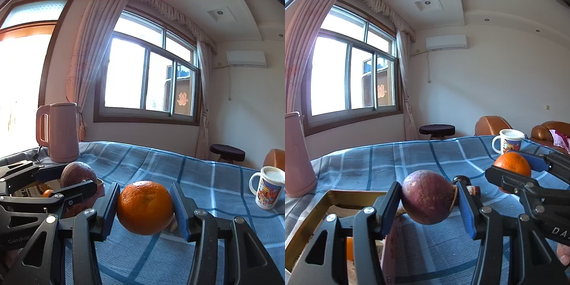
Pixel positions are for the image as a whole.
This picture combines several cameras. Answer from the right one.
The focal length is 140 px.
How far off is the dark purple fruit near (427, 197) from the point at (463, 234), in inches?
Roughly 5.3 in.

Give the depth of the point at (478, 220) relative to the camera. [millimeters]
Roughly 66 mm.

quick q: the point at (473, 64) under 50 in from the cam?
No.

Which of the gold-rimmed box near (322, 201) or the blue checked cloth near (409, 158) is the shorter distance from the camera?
The gold-rimmed box.

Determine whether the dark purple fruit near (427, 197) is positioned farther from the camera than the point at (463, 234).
No.

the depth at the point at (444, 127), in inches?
Roughly 85.1 in.

